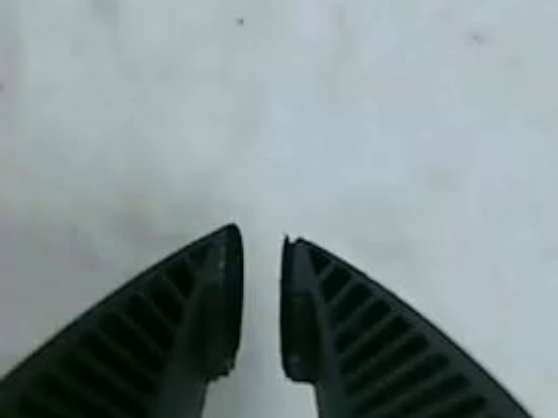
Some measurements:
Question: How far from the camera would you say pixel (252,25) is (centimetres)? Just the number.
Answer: 19

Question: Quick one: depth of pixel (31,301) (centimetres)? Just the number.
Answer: 18

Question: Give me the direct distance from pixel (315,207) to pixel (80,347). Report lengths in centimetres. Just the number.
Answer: 8

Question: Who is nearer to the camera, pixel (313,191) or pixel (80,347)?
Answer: pixel (80,347)

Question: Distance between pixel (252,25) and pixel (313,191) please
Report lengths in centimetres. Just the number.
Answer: 4

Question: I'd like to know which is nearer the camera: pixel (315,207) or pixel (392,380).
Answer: pixel (392,380)

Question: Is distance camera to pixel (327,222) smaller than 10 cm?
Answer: No.

